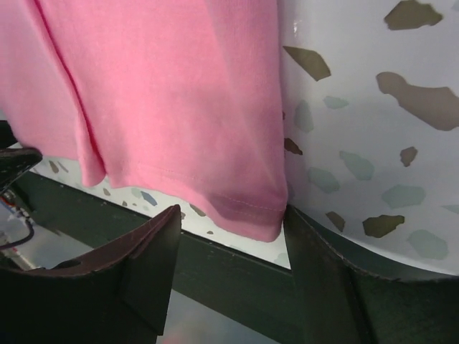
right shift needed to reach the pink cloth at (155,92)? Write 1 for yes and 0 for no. 0
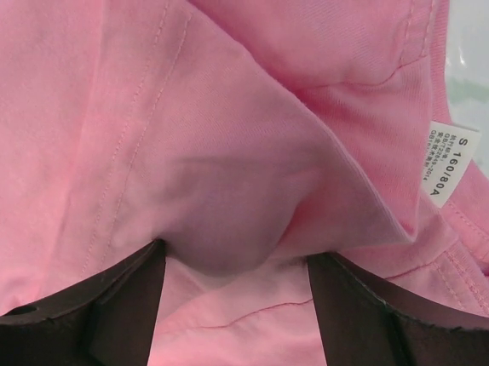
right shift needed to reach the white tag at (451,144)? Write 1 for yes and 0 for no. 1
